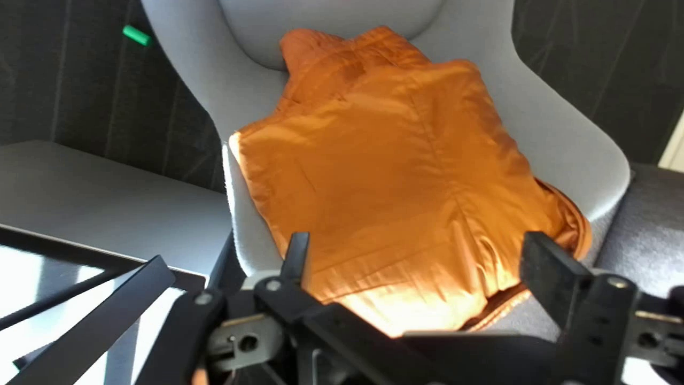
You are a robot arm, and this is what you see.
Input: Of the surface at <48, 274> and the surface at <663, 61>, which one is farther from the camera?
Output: the surface at <663, 61>
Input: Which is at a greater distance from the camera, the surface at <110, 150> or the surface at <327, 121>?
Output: the surface at <110, 150>
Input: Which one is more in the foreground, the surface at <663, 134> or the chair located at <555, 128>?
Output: the chair located at <555, 128>
